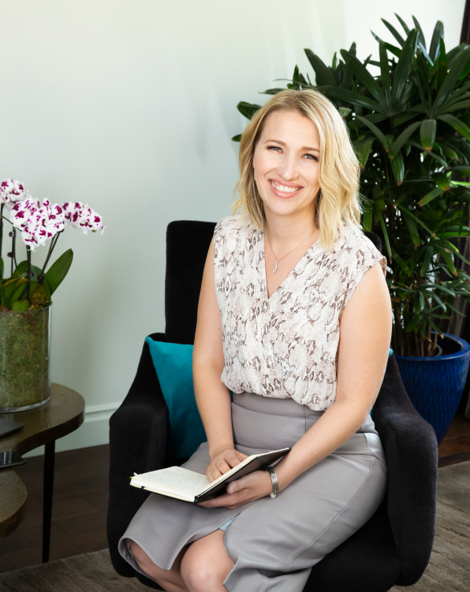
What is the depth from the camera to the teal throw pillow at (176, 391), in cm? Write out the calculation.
Edges: (162, 341), (188, 458)
True span parallel to the image plane ≈ 31.9 cm
Span in pixels = √((188 - 162)² + (458 - 341)²) = 120 px
Focal length ≈ 590 px
Depth = focal length · true span / span in pixels = 590 · 31.9 / 120 = 156.8 cm
